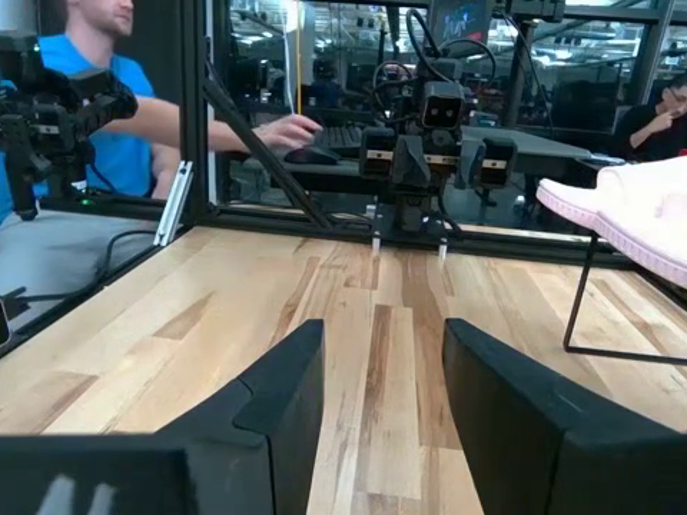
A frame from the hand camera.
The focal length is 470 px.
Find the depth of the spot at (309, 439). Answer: 8.3 centimeters.
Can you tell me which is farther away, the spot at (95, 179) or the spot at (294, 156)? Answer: The spot at (294, 156).
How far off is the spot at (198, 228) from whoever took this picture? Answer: 77.9 centimeters.
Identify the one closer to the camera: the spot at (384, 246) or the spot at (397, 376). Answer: The spot at (397, 376).
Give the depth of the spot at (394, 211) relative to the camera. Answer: 75.7 centimeters.
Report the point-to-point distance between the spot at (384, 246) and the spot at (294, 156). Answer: 41.2 centimeters.
